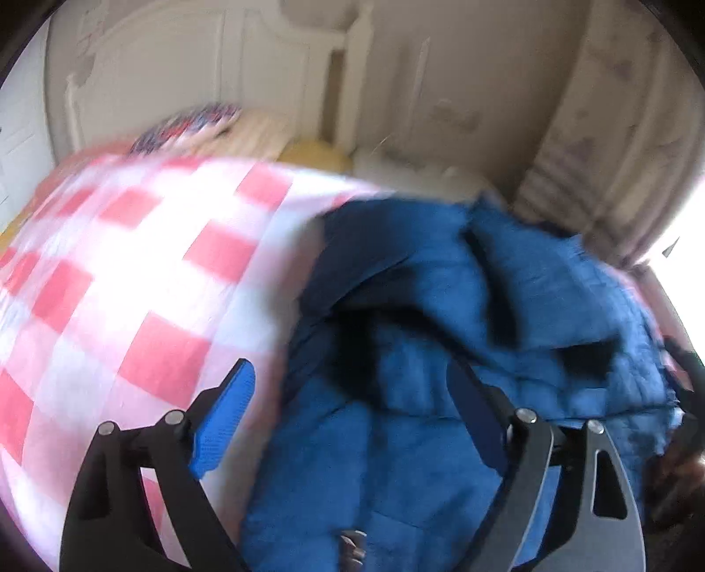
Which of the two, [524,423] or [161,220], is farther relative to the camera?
[161,220]

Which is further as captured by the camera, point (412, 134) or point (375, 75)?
point (412, 134)

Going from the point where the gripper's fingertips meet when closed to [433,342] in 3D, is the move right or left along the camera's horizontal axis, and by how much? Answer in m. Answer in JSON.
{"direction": "right", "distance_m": 0.048}

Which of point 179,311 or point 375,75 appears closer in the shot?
point 179,311

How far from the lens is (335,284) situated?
0.178 meters

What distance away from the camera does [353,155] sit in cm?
84.7

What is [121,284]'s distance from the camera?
0.140m

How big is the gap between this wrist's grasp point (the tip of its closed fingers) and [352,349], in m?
0.038

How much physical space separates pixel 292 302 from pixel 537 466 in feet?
0.640

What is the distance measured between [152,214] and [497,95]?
1056 mm

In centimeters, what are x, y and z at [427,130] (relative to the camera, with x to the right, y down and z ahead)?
(26.6, -57.0, 81.8)

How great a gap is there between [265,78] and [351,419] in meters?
0.983

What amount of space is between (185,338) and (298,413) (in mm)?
94

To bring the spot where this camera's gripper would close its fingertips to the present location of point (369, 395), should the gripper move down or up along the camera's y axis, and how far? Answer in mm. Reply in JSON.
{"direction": "down", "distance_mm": 26}

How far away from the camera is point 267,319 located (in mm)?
196

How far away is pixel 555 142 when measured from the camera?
0.567 meters

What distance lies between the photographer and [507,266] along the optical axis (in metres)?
0.158

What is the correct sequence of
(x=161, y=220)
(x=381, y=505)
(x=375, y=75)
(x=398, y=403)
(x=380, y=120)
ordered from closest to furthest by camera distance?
(x=381, y=505)
(x=398, y=403)
(x=161, y=220)
(x=375, y=75)
(x=380, y=120)

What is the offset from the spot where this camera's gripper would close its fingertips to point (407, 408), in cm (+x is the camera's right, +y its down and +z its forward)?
(3.2, 3.3, 1.3)

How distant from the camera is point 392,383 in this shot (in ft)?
0.479

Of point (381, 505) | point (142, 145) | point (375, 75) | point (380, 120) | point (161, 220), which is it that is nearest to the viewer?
point (381, 505)

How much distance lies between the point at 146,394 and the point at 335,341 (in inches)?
5.12

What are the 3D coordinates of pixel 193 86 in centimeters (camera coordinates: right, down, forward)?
(-57.7, -74.3, 64.7)

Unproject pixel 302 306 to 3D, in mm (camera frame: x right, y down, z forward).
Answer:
(-35, 11, 193)

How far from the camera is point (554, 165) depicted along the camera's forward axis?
0.594m

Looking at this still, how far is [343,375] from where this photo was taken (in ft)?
0.514

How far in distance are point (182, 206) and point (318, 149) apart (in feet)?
2.314
